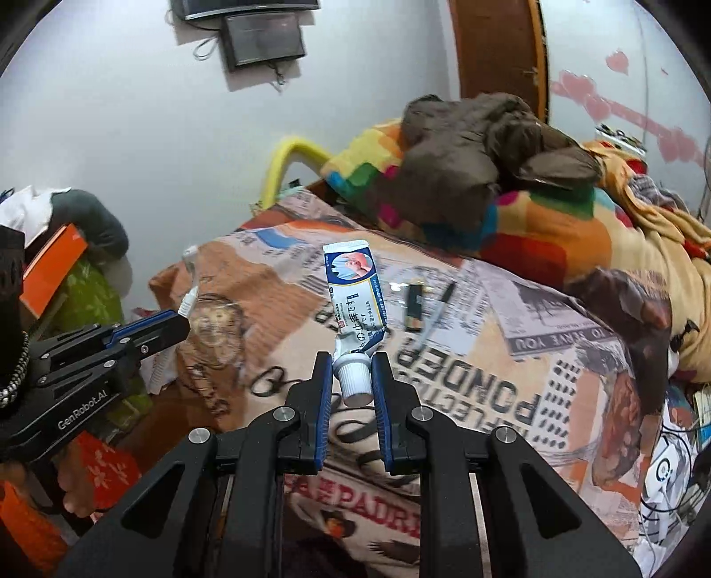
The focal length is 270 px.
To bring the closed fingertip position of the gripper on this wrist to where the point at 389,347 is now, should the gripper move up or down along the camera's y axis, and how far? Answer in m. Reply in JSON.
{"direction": "down", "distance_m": 0.030}

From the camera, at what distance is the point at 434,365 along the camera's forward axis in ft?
1.005

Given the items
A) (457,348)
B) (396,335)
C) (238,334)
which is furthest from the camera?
(238,334)

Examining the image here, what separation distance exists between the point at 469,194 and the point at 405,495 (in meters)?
0.406

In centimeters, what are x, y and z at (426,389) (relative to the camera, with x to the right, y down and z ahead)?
(9.0, 10.8, 28.7)

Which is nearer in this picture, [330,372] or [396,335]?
[330,372]

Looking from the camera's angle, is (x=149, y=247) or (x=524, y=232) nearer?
(x=524, y=232)

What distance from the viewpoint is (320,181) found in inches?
31.35

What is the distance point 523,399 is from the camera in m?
0.247

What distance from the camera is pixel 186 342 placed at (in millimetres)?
385

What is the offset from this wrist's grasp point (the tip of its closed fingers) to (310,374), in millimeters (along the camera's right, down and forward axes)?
(-46, 63, 199)

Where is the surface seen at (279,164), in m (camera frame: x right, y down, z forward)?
(-0.325, -0.626, 1.191)

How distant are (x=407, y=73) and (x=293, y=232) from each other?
1939 millimetres

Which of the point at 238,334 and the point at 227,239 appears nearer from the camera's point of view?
the point at 238,334

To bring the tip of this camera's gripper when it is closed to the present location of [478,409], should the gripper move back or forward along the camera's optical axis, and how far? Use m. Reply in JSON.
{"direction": "forward", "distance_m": 0.125}

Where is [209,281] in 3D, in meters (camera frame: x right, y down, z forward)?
(-0.249, -0.023, 0.454)

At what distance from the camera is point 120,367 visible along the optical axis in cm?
9.6

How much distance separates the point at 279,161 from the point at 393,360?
1.191m

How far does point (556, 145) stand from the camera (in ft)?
1.287

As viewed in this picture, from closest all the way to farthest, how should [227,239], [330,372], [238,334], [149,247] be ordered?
[330,372]
[238,334]
[227,239]
[149,247]

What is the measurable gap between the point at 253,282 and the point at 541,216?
529 millimetres

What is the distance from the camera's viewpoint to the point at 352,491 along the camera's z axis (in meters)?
0.255

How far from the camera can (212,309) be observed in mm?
414

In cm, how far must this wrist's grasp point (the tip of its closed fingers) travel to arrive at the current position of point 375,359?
2.3

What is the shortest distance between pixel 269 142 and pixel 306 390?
1369 mm

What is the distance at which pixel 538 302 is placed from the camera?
1.100 ft

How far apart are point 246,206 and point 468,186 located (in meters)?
1.133
